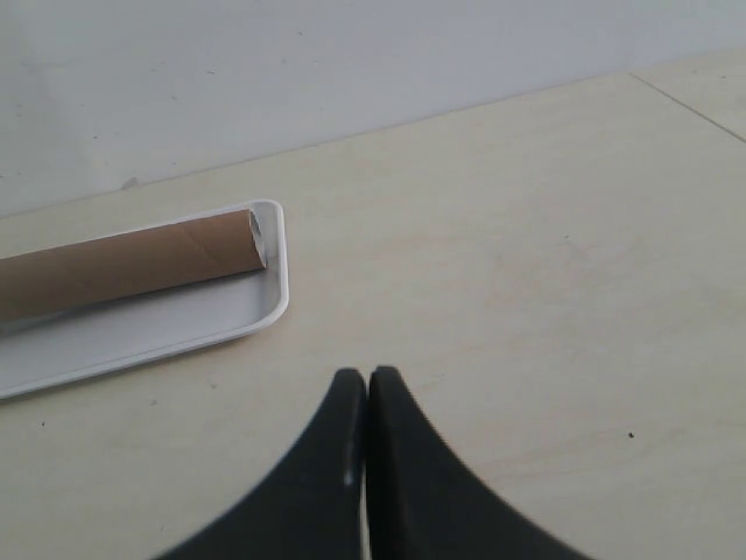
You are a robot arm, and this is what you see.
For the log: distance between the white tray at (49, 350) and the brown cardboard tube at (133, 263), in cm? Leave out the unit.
9.7
